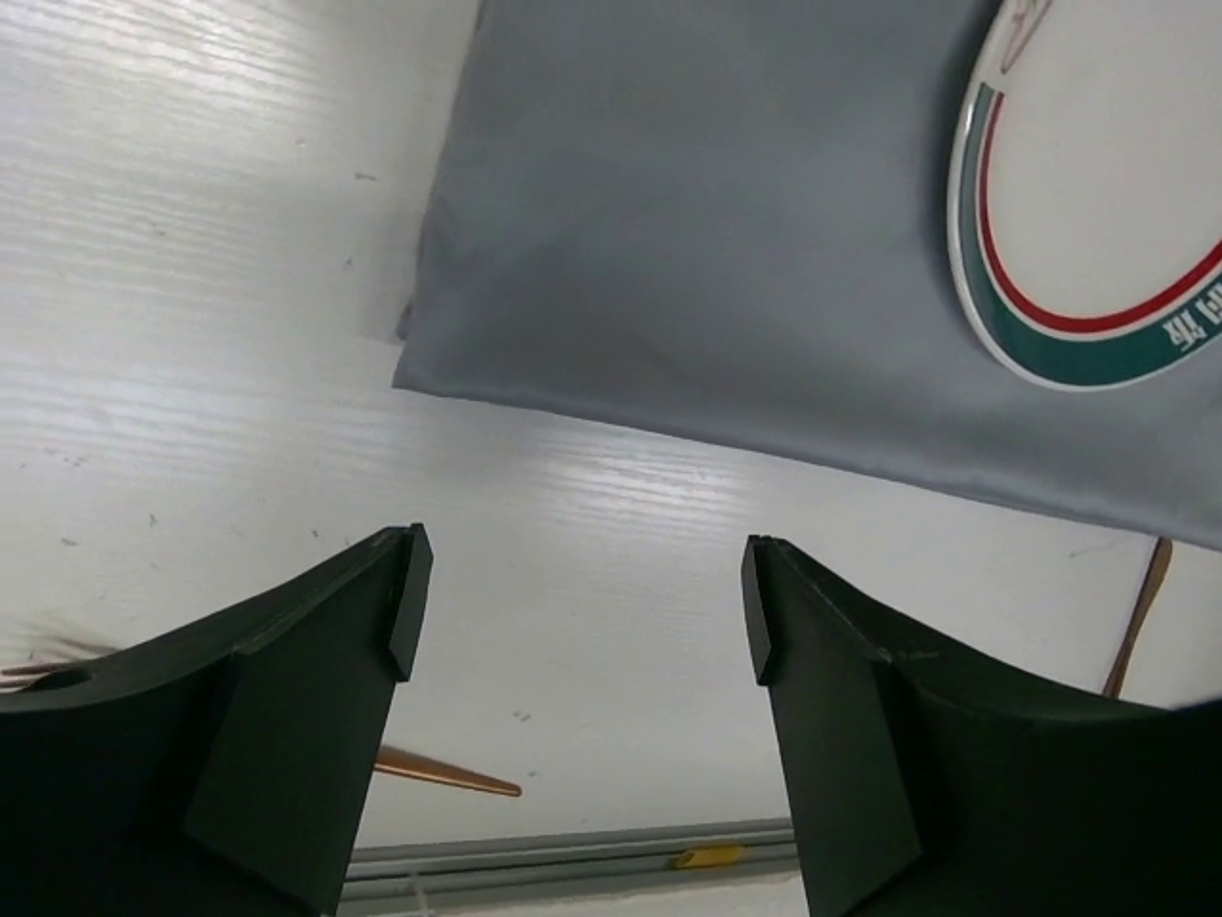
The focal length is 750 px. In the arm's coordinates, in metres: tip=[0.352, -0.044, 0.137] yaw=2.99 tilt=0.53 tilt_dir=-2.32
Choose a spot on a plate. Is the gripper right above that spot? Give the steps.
Plate: pixel (1083, 214)
Where the gripper would land: (491, 375)
Offset right in the picture ≈ 0.239 m
Offset up in the picture ≈ 0.040 m
Picture right, in the arm's axes = (cos(yaw), sin(yaw)) = (cos(2.99), sin(2.99)) = (-0.989, 0.151)
Picture up, in the arm's axes = (-sin(yaw), cos(yaw)) = (-0.151, -0.989)
Move = offset right × picture right + offset up × picture up = 0.239 × (-0.989, 0.151) + 0.040 × (-0.151, -0.989) = (-0.242, -0.003) m
Goal = tip + move = (0.352, -0.044) + (-0.242, -0.003) = (0.110, -0.047) m
Distance to move = √((-0.242)² + (-0.003)²) = 0.242 m
Lined up (within 0.02 m)? 0.242 ≥ 0.02, so no
